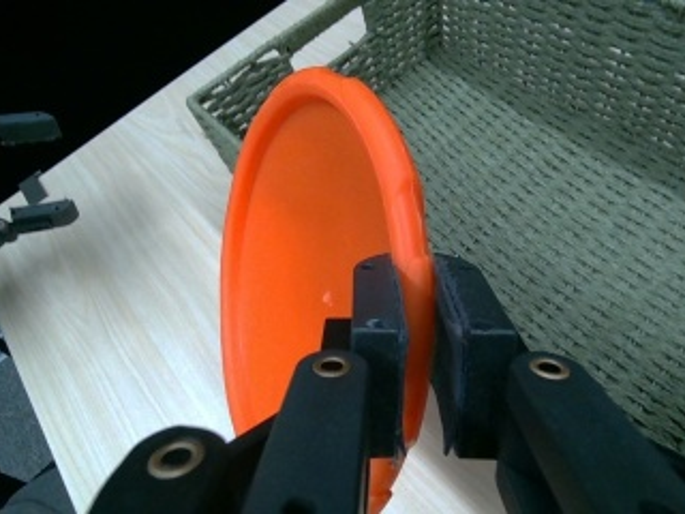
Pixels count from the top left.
* **3D distance between the orange plate located at x=313, y=258 and the empty basket located at x=598, y=202:** 258 mm.
* **3D distance between pixel x=332, y=133 and pixel x=531, y=247:** 229 mm.
* **3D distance between pixel x=50, y=283 and pixel x=583, y=63:** 518 mm.
* **3D distance between pixel x=240, y=110 and pixel x=165, y=121:** 207 mm.
* **estimated depth of pixel x=531, y=247:** 347 mm.
* **far object the orange plate located at x=313, y=258 vs the empty basket located at x=598, y=202:** The empty basket.
* **pixel x=165, y=121 camera depth:** 543 mm.
* **far object pixel x=50, y=283 vs pixel x=240, y=110:** Pixel x=50, y=283.
